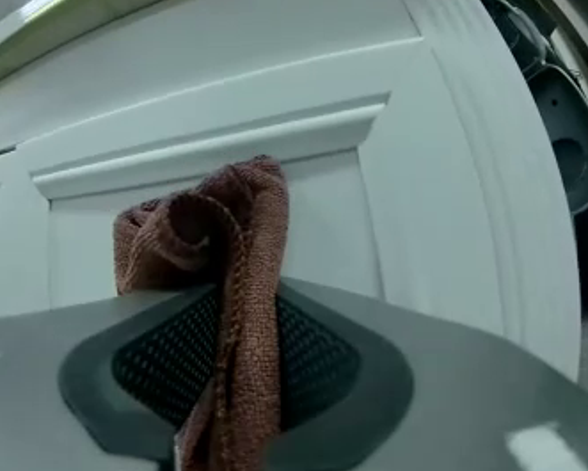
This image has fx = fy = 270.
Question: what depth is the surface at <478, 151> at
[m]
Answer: 0.113 m from the camera.

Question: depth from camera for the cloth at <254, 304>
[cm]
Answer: 10.5 cm, roughly.

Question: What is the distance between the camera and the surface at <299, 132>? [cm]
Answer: About 11.7 cm.

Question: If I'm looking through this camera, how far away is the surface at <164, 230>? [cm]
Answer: The camera is 8.4 cm from the surface at <164, 230>.

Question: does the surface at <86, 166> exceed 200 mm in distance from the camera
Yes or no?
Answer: no

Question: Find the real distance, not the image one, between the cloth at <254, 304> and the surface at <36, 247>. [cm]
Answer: ~16.2 cm

